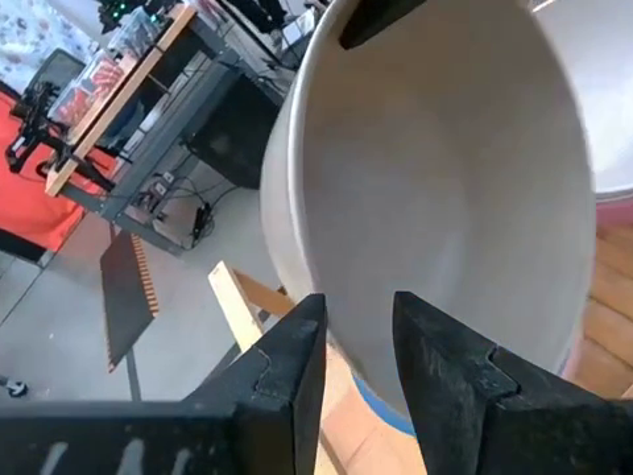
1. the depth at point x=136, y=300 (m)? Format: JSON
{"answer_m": 2.75}
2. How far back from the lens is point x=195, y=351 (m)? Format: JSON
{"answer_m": 2.08}
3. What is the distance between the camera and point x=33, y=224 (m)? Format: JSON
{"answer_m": 4.33}
